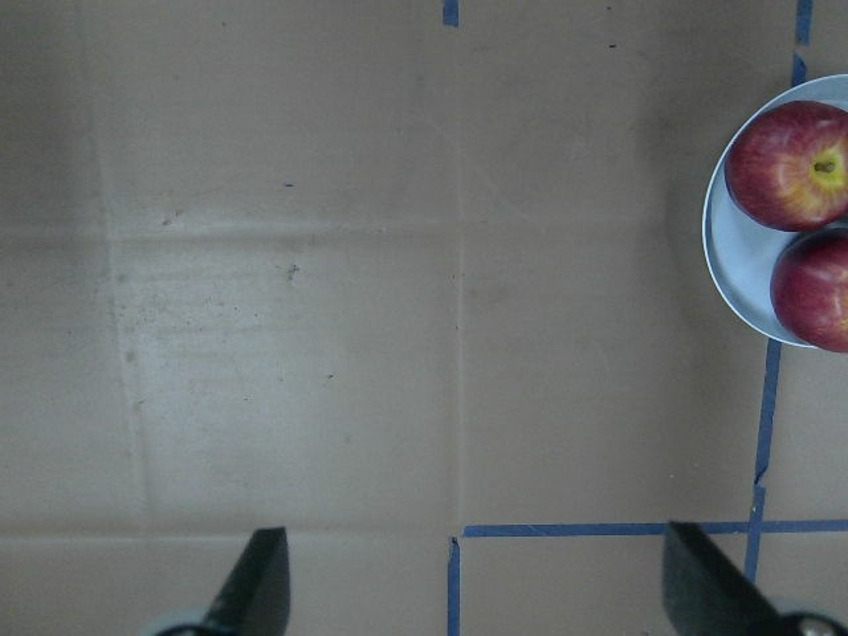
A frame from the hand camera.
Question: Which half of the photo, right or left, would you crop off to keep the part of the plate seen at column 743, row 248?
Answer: Left

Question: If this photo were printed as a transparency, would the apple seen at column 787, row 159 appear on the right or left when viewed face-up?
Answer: Right

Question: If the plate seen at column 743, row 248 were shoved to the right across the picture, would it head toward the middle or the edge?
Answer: The edge

